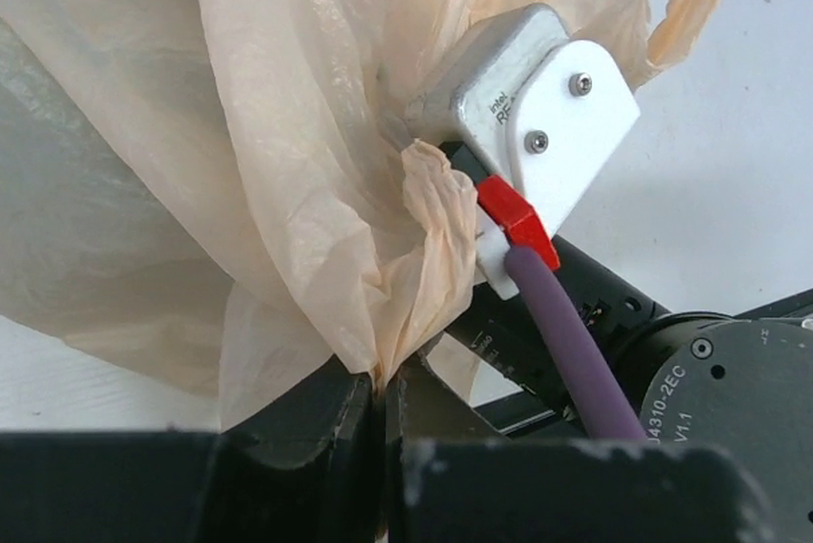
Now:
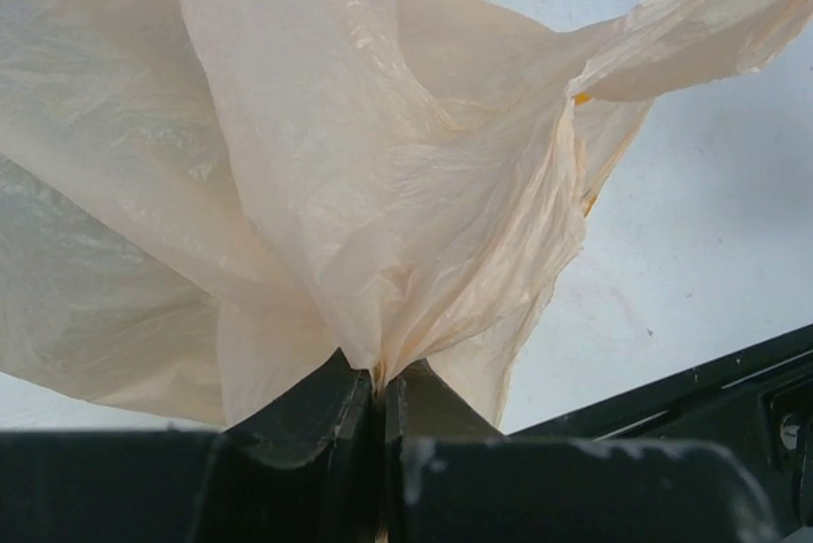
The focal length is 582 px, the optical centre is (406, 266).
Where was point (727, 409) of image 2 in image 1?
hidden
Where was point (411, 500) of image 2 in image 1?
on the gripper
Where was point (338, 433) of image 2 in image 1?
on the gripper
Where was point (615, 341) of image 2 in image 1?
hidden
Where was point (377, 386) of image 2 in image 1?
on the gripper
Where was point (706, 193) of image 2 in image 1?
[648, 196]
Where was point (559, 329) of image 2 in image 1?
hidden
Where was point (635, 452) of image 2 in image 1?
on the gripper
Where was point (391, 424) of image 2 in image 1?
on the gripper
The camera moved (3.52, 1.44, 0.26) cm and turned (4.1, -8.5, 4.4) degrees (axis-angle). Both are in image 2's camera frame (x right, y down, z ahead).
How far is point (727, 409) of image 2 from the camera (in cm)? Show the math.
Match in image 1: hidden, so can't triangulate
Estimated depth ≈ 46.9 cm
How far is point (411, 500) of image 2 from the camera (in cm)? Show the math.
Match in image 1: it moves with the camera, so can't triangulate
Estimated depth ≈ 3.0 cm
